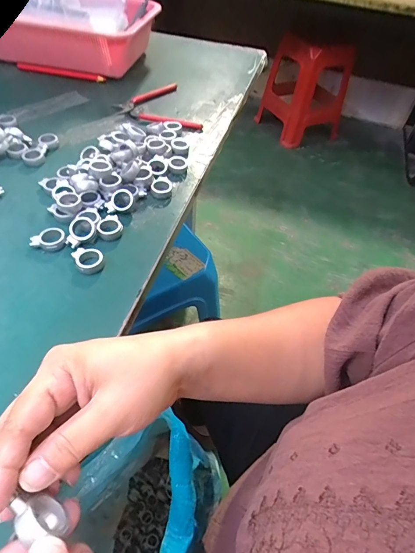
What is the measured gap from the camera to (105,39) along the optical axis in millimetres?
546

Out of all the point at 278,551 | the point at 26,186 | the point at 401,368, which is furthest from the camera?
the point at 26,186

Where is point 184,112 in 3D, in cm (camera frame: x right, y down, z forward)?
(-3.7, -26.6, 56.0)

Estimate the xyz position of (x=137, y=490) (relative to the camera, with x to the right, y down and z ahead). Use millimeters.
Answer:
(-156, 476, 769)

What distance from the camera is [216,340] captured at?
241mm

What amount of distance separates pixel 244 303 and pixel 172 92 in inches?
30.78

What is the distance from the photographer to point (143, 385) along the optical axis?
0.638ft

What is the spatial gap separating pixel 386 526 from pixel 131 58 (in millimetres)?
704

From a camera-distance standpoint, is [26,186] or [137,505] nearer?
[26,186]

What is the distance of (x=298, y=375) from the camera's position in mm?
284

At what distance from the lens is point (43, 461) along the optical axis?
0.177 meters

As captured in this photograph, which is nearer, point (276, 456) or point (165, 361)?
point (165, 361)

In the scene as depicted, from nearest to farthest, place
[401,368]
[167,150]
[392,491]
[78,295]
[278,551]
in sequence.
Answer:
1. [392,491]
2. [278,551]
3. [401,368]
4. [78,295]
5. [167,150]

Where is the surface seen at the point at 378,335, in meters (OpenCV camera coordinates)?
(0.125, 0.043, 0.252)

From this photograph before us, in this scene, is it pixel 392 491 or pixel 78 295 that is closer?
pixel 392 491

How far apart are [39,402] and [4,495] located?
0.043m

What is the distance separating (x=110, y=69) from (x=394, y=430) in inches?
25.72

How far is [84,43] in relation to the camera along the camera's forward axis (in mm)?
560

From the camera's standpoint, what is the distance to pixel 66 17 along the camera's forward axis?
0.535m

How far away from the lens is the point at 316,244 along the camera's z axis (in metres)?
1.439

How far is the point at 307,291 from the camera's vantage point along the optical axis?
128.2 centimetres

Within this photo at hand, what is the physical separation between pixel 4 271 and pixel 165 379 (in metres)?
0.223

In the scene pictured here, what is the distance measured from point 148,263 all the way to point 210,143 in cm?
24.4
